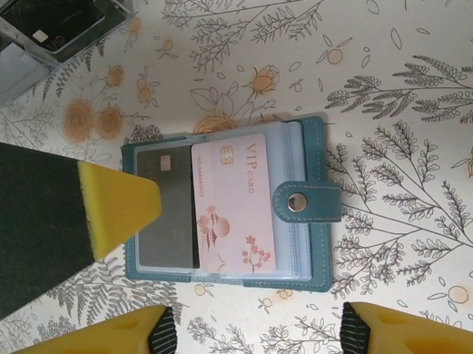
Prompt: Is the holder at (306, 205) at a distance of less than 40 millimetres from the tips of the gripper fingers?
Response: no

